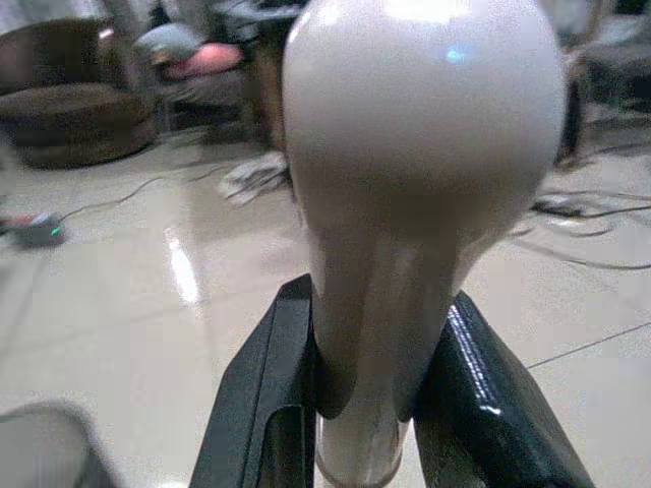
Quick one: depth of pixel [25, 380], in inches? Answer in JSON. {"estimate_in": 37.6}
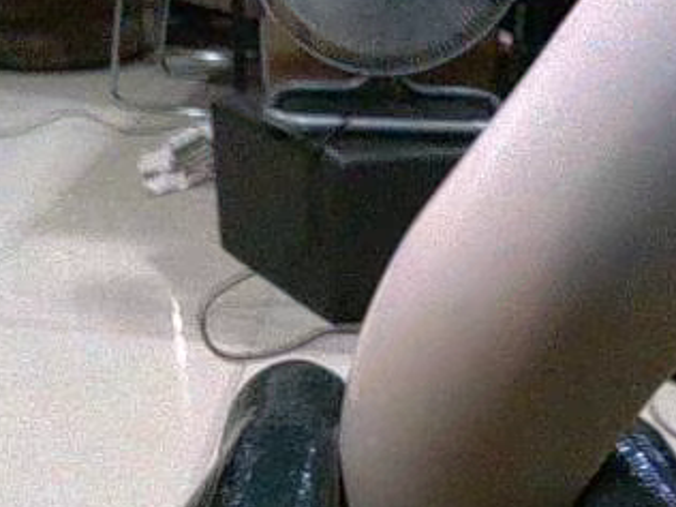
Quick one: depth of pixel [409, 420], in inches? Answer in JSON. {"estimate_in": 2.5}
